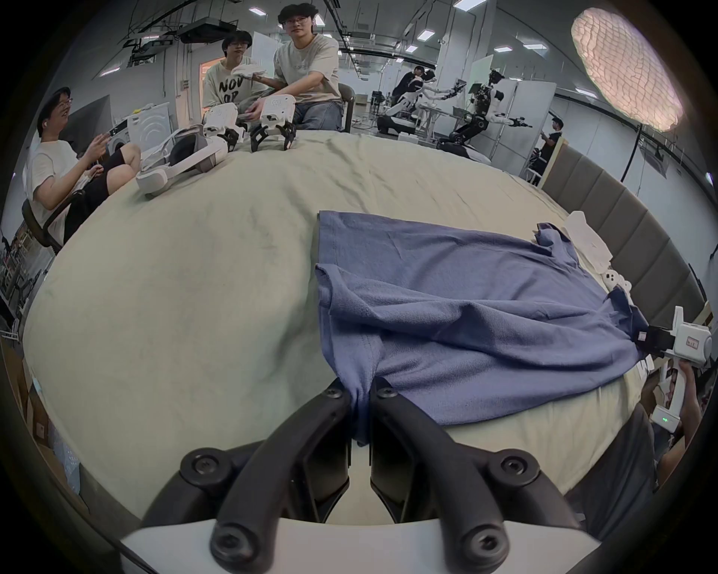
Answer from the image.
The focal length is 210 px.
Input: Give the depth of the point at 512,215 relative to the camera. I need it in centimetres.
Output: About 43.9 cm.
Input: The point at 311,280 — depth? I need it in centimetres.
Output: About 20.7 cm.
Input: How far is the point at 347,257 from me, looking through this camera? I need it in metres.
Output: About 0.220 m.
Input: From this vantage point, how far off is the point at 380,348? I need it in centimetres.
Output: About 13.7 cm.
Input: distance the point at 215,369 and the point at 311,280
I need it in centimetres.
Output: About 12.2 cm.
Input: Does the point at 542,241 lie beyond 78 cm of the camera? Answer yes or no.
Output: No.
